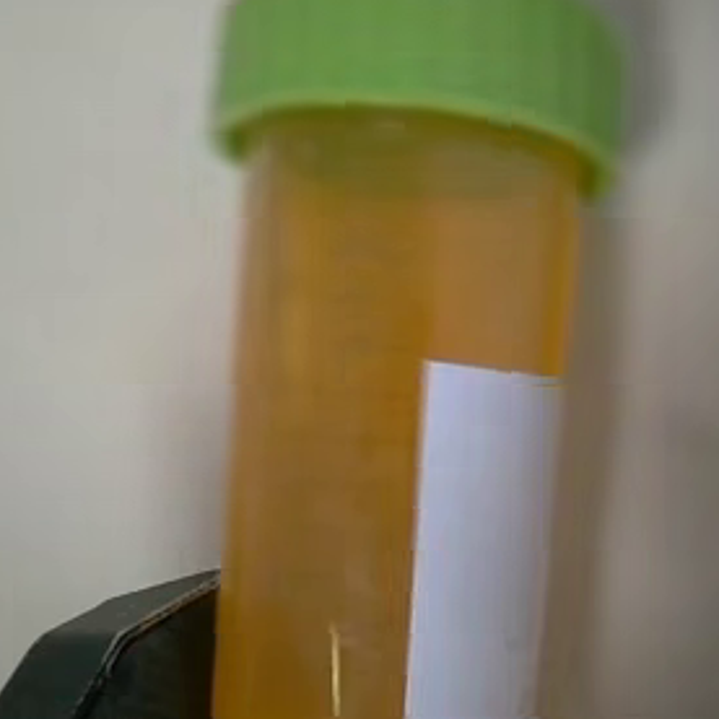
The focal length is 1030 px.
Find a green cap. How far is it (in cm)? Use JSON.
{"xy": [393, 29], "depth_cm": 7.5}
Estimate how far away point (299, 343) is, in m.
0.08
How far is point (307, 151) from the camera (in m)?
0.08
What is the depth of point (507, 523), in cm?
8.4
